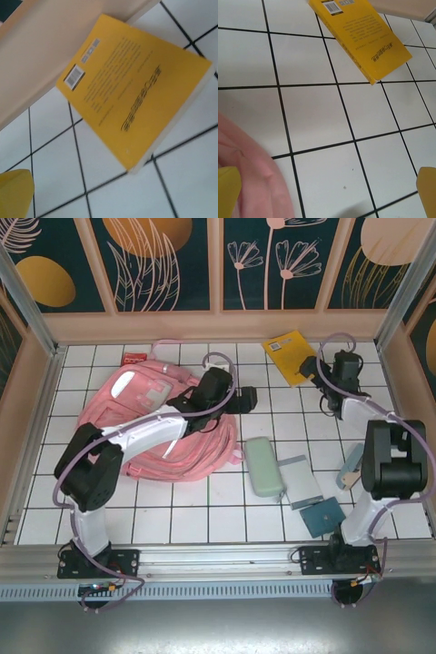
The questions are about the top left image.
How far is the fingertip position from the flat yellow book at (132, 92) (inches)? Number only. 6
